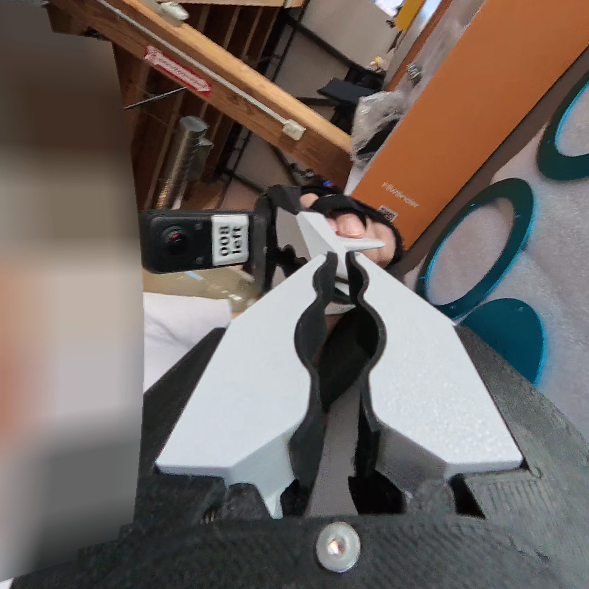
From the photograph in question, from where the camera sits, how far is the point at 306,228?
208 mm

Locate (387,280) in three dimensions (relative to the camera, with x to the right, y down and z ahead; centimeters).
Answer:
(2.9, -0.4, 11.1)

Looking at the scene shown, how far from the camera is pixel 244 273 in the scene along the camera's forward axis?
117.4 centimetres

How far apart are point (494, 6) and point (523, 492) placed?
33.2 cm

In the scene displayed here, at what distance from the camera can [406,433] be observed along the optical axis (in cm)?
6.7

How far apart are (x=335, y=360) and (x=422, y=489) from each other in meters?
0.31

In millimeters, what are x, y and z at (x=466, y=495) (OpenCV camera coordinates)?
(28, 32, 58)

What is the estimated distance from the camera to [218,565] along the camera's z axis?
0.05 m

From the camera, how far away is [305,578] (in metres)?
0.05

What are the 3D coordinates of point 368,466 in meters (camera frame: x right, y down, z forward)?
(0.050, 0.111, 0.240)

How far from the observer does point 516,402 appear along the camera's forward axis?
2.76 inches

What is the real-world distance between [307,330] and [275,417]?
0.104 feet

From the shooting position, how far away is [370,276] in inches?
4.41

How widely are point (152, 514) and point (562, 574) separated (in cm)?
5.8

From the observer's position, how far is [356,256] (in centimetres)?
12.6

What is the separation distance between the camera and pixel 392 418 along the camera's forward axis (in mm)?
71
